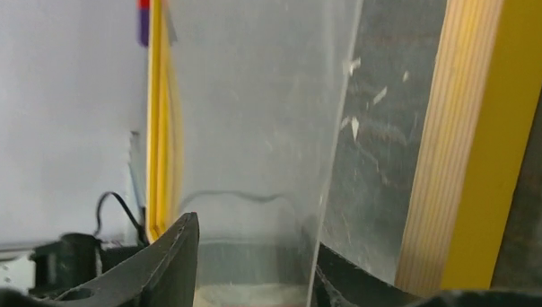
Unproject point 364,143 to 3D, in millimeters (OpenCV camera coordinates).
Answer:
(36, -4, 153)

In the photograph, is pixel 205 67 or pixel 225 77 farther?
pixel 205 67

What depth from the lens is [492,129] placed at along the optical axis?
0.306 ft

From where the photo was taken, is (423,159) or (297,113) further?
(297,113)

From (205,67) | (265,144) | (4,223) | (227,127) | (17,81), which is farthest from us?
(4,223)

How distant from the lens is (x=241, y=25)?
26.1cm

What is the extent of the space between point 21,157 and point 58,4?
0.973 feet

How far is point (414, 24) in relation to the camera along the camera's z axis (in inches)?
5.23

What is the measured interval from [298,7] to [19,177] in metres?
0.73

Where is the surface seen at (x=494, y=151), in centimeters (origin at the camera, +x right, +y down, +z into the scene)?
(5.3, 0.0, 9.5)

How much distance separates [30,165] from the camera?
0.72 meters

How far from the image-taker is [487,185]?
3.84 inches

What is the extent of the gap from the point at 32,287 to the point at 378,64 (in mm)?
500

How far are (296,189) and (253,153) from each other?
5.7cm

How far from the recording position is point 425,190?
104 mm

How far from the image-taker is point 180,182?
16.21 inches

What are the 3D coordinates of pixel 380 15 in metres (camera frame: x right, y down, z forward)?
(0.039, -0.049, 0.146)

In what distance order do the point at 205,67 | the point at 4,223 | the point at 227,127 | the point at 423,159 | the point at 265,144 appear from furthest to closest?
the point at 4,223 → the point at 205,67 → the point at 227,127 → the point at 265,144 → the point at 423,159

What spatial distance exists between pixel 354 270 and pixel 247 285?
7.08 inches

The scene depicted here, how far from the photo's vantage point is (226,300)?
0.29 metres

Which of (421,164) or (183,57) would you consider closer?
(421,164)

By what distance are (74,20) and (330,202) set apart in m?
0.61

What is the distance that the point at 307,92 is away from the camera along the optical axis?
190 mm
